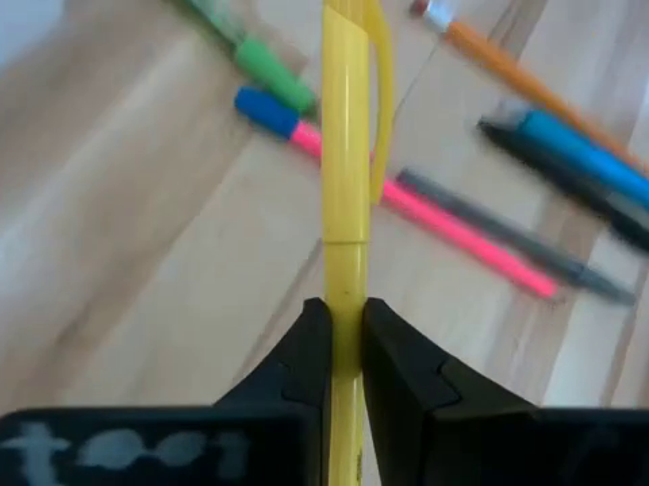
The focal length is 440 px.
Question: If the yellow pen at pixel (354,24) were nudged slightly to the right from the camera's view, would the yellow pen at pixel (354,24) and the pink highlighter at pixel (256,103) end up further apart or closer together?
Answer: further apart

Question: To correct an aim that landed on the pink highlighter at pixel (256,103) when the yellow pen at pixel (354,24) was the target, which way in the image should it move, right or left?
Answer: right

